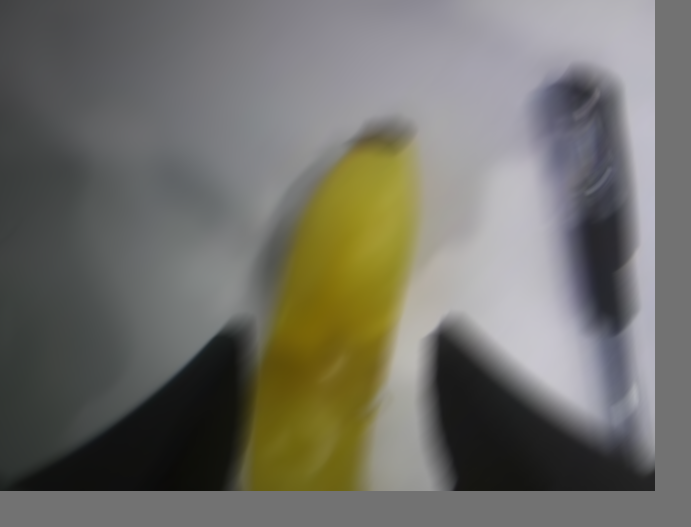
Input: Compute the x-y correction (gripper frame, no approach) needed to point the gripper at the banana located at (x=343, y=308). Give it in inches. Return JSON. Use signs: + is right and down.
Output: {"right_in": 0.1, "down_in": -0.4}
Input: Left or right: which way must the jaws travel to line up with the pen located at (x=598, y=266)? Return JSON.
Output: {"result": "right"}
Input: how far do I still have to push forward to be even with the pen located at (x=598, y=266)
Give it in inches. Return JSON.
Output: {"result_in": 0.9}
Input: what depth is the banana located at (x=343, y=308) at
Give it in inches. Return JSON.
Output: {"result_in": 4.9}
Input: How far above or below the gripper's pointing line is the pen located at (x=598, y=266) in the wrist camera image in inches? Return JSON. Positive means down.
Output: {"down_in": -0.6}
